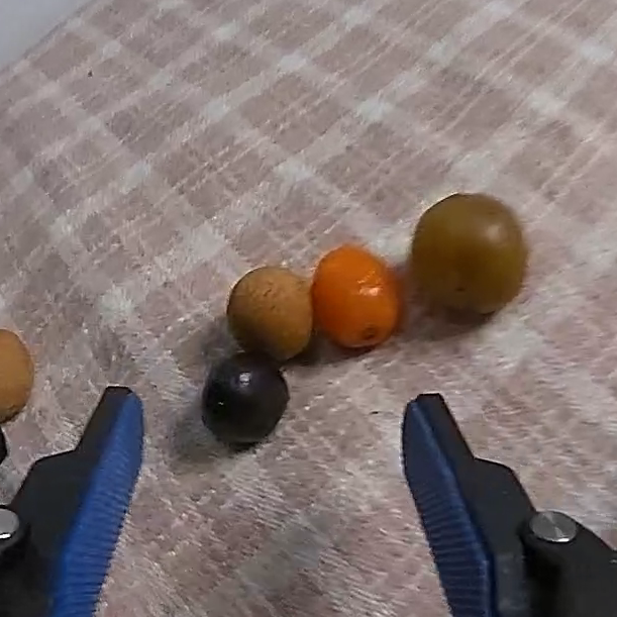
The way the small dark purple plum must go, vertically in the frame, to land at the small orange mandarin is up.
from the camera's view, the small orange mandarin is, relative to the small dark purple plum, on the right.
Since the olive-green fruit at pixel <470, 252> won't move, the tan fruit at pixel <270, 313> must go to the right in the image to meet it.
